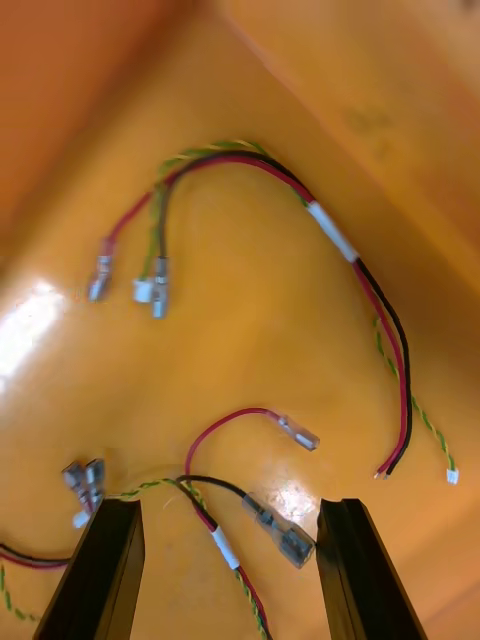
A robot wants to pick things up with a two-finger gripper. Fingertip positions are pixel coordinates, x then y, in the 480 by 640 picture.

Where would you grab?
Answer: [[97, 325], [110, 224]]

